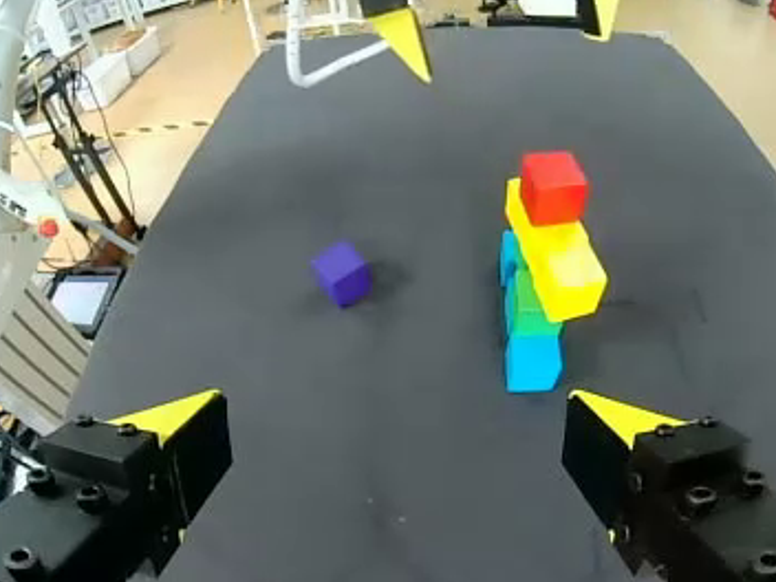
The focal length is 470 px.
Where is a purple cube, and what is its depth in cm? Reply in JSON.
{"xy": [345, 272], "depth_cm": 32.9}
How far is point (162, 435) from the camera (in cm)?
7.4
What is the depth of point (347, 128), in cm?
50.9
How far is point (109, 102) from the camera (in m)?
2.387
